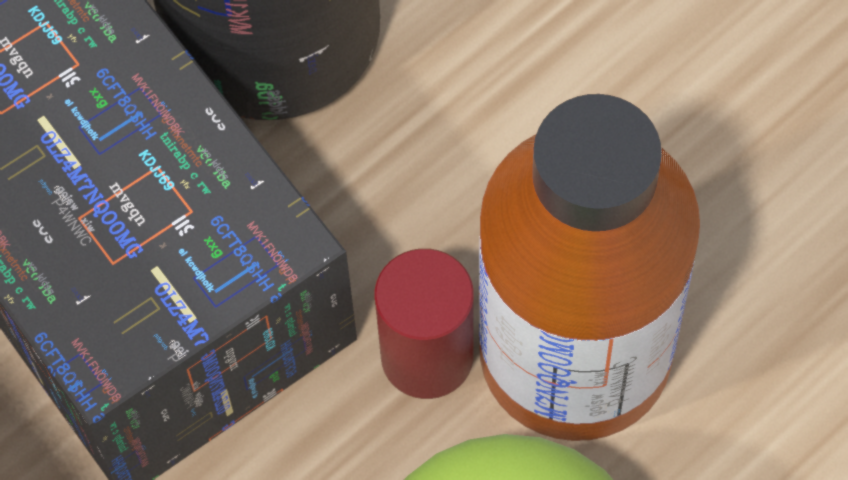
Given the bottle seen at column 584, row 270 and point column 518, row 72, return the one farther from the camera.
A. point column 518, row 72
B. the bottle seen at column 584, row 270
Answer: A. point column 518, row 72
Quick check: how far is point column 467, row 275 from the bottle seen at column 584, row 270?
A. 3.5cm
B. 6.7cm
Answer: B. 6.7cm
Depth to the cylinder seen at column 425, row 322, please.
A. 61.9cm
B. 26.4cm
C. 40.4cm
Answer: A. 61.9cm
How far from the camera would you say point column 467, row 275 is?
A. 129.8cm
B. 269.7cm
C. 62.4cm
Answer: C. 62.4cm
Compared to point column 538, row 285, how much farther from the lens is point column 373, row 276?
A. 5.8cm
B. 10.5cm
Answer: B. 10.5cm
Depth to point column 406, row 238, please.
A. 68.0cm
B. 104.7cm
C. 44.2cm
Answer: A. 68.0cm
